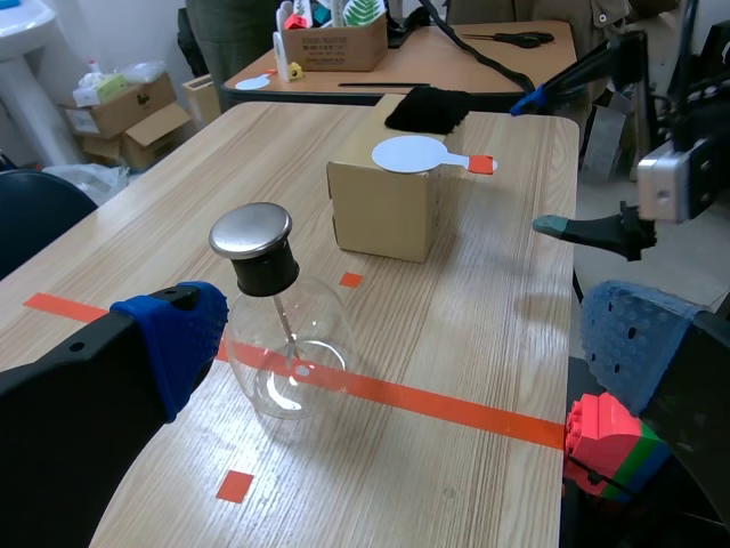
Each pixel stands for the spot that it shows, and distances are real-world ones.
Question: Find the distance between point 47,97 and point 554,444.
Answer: 249.7 cm

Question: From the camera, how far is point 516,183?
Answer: 55.7 cm

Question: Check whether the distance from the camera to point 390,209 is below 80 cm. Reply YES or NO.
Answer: YES

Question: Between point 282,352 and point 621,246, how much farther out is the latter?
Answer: 5.4 cm

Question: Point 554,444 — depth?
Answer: 31.0 cm

